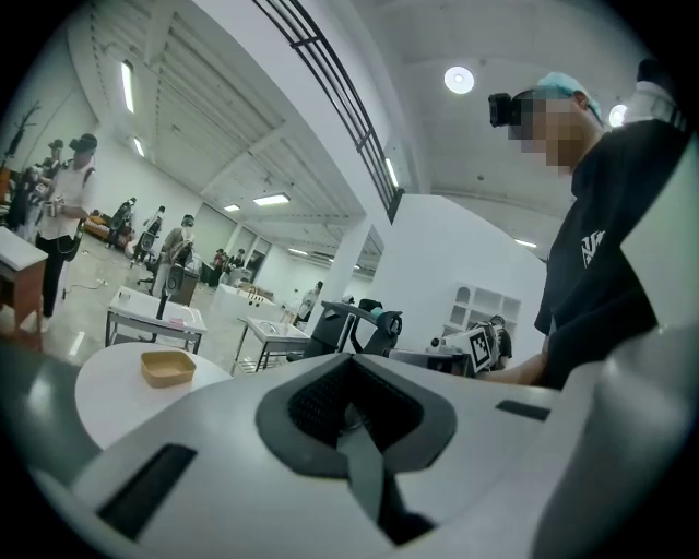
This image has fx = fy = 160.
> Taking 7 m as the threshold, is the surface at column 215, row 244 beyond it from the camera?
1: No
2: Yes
1
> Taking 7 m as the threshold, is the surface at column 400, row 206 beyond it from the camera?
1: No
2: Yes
1
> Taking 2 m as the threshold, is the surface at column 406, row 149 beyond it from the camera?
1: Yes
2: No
1
